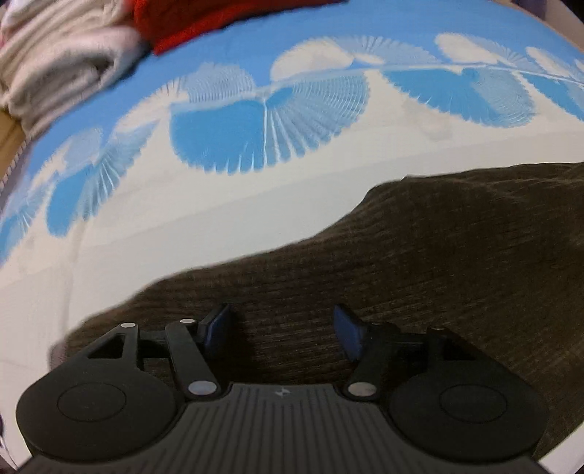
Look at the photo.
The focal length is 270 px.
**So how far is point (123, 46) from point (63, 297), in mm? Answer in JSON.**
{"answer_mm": 648}

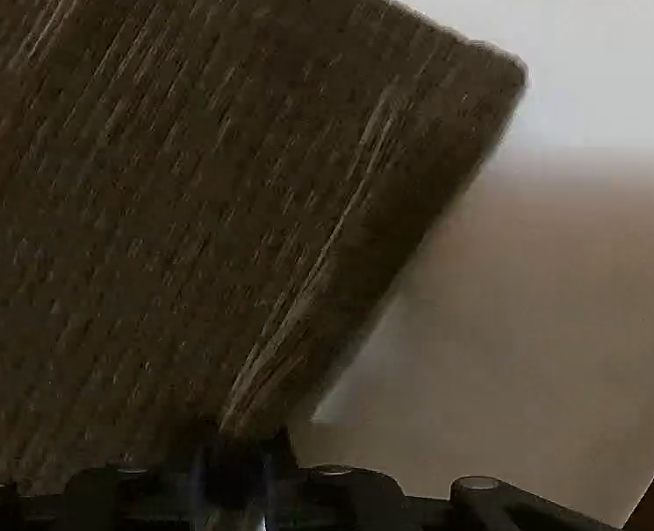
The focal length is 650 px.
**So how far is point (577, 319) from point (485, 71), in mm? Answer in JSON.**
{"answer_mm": 77}

